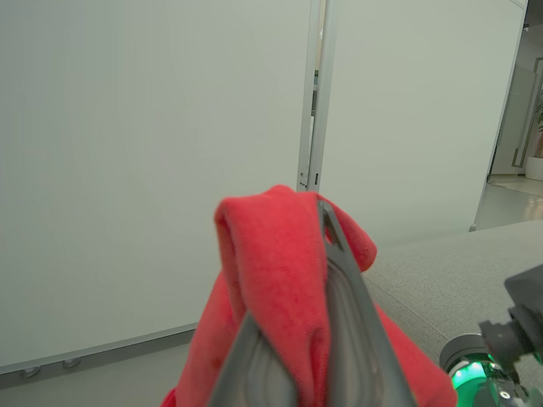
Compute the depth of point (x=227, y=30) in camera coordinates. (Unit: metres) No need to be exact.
0.63 metres

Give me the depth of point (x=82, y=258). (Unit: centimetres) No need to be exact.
65 centimetres

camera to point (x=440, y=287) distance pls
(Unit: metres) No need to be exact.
0.51 metres

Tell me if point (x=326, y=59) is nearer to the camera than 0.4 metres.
no

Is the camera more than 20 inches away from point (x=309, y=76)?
yes

